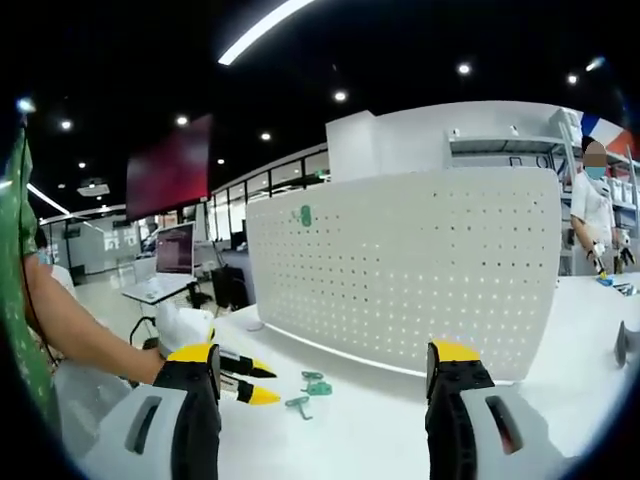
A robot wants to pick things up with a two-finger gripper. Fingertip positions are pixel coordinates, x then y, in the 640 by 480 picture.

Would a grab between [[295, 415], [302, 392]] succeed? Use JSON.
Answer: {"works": true}

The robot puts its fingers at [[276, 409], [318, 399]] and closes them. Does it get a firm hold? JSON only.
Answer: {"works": false, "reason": "blocked"}

